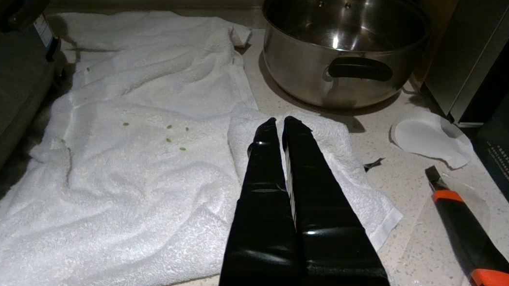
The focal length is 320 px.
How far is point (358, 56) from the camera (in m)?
0.388
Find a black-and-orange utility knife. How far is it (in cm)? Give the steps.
Location: (473, 242)
Opposite edges: (454, 253), (485, 232)
Size in pixels = √((485 - 454)² + (253 - 232)²) = 37 px
Real size ≈ 3.7 cm
Depth = focal length × real size / size in pixels = 320 × 3.7 / 37 = 32.0 cm
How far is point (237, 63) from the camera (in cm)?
55.4
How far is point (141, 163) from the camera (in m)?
0.385
